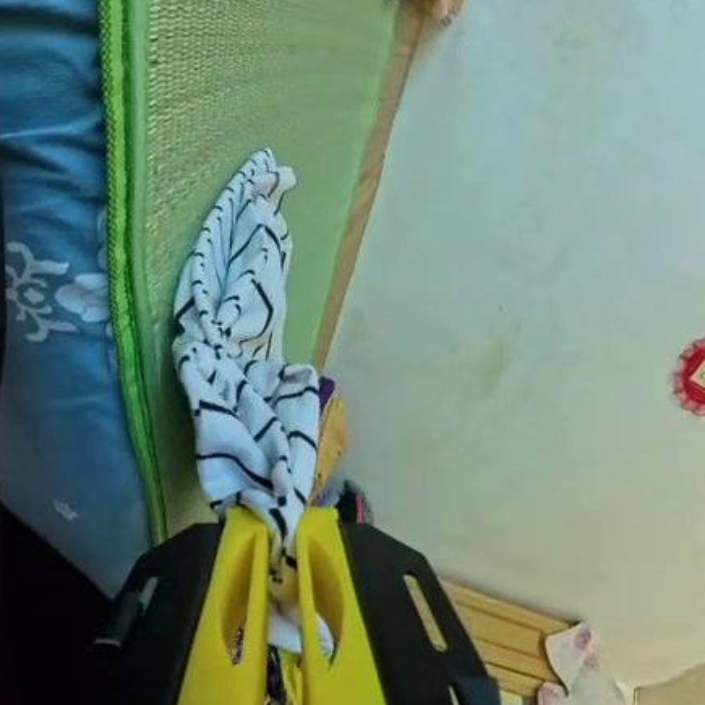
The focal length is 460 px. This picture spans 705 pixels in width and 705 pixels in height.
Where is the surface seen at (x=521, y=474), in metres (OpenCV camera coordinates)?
(0.636, 0.413, 1.626)

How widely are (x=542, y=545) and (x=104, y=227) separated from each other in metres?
1.975

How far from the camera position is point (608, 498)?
5.166 ft

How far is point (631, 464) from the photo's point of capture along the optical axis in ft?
4.886

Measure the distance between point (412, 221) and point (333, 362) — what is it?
54.0cm

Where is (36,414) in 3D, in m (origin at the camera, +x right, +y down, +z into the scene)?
(-0.264, 0.034, 0.329)

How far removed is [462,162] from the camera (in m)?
1.208

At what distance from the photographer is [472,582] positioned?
76.32 inches

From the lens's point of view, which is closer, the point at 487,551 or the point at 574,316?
the point at 574,316

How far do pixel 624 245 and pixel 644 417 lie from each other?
57.8 centimetres

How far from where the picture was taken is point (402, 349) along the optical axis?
4.955 feet

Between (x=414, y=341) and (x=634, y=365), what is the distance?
70.1 cm

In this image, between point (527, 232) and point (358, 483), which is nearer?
point (527, 232)

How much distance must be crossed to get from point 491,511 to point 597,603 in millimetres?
828

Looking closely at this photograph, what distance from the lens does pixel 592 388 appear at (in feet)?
4.626

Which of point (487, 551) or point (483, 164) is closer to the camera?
point (483, 164)

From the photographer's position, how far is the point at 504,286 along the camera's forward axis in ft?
4.408

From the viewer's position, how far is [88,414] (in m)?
0.326

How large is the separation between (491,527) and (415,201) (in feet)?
4.175

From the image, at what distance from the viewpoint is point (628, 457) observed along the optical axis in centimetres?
148.1

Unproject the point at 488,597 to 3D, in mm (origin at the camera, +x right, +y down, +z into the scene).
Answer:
(692, 1105, 1928)
